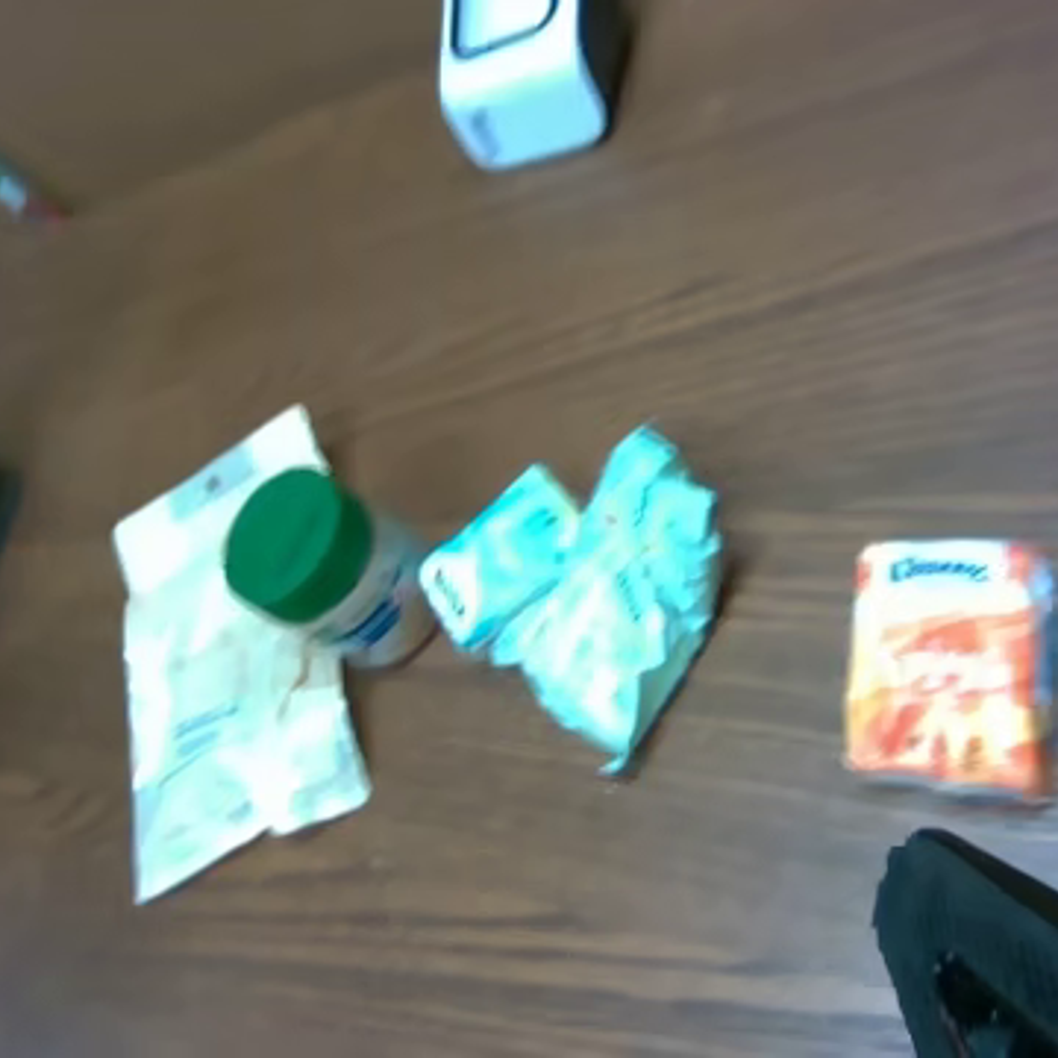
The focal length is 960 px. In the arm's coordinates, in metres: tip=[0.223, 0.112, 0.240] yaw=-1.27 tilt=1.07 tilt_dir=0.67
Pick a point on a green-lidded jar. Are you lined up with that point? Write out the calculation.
Green-lidded jar: at (318, 556)
Going straight down, the gripper lands at: (914, 1011)
Error right in the image ≈ -0.173 m
Error up in the image ≈ 0.168 m
Image right, in the arm's axes = (cos(yaw), sin(yaw)) = (cos(-1.27), sin(-1.27)) = (0.296, -0.955)
Image up, in the arm's axes = (-sin(yaw), cos(yaw)) = (0.955, 0.296)
Move = error right * image right + error up * image up = -0.173 * (0.296, -0.955) + 0.168 * (0.955, 0.296) = (0.109, 0.215) m
New position = tip + move = (0.223, 0.112) + (0.109, 0.215) = (0.332, 0.327) m
Length of the move = sqrt(0.109^2 + 0.215^2) = 0.241 m
Lined up (within 0.02 m)? 0.241 >= 0.02, so no
